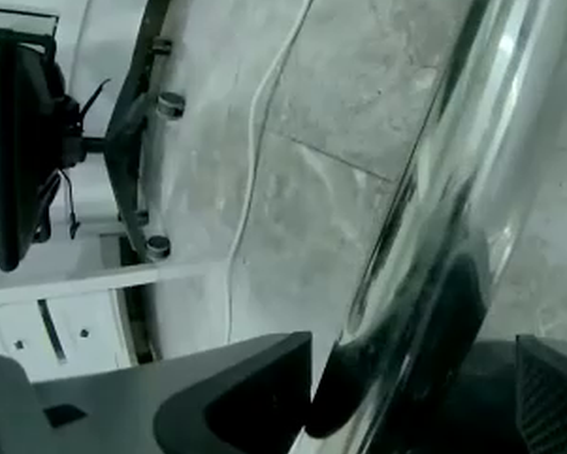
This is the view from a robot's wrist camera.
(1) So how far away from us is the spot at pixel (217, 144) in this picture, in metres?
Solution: 0.498 metres
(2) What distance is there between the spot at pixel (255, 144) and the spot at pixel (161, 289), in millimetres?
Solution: 854 millimetres
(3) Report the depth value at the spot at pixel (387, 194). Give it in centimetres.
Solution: 20.9 centimetres
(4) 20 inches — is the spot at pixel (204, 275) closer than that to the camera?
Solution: no
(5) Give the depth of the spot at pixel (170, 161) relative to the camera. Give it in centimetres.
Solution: 80.2 centimetres
